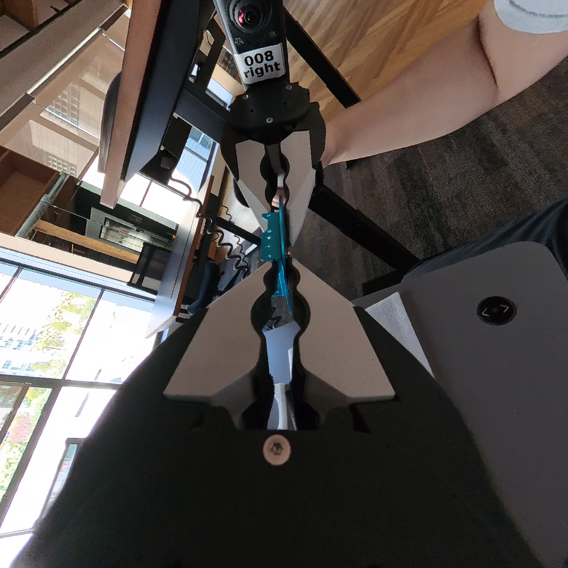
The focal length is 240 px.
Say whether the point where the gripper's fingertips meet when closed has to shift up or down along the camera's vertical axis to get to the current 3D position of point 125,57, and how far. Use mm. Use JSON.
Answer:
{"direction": "up", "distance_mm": 355}

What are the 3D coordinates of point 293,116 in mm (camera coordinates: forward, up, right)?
(201, 141, 8)

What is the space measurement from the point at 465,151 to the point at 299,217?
1.378 metres

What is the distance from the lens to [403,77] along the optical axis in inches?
10.80

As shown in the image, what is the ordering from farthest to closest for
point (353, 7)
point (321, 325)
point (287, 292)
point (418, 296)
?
1. point (353, 7)
2. point (418, 296)
3. point (287, 292)
4. point (321, 325)

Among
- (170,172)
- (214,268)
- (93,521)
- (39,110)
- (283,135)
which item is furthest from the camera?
(39,110)

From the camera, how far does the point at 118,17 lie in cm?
463.6

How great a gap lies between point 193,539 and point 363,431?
40 mm

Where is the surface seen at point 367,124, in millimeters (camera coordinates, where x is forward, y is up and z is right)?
(289, 193, 101)

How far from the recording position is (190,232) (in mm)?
1773

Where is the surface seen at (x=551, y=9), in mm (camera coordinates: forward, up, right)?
(195, 224, 219)

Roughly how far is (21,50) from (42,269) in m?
3.030

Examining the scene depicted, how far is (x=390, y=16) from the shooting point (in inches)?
78.91

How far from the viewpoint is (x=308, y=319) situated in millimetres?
91

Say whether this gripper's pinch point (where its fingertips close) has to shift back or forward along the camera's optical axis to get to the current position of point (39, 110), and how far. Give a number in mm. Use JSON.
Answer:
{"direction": "forward", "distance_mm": 3069}

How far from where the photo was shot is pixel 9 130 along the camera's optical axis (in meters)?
2.904

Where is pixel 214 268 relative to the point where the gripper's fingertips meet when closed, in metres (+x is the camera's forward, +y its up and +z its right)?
(1.940, 0.122, -0.614)

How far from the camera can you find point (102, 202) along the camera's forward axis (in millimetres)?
674

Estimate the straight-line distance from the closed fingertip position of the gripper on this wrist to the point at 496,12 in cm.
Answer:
32.1

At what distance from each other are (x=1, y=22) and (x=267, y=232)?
5.975 metres

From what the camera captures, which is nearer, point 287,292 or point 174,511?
point 174,511

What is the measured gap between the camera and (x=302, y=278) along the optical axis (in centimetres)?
11.4

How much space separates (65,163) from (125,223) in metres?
1.330

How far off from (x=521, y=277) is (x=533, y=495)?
211 millimetres

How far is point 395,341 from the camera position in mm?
80

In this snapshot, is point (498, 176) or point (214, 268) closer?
point (498, 176)

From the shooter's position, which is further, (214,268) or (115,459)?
(214,268)
